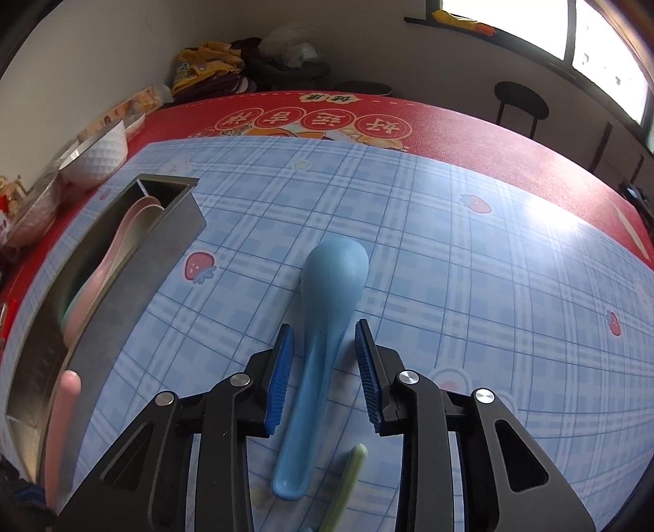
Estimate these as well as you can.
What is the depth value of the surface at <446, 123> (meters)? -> approx. 0.278 m
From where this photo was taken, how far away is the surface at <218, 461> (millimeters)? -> approx. 44 mm
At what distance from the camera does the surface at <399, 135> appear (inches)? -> approx. 9.9 in
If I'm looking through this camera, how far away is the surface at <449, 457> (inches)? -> approx. 1.7 in
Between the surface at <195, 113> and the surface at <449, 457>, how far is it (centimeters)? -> approx. 56.8 cm
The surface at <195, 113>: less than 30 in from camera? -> yes
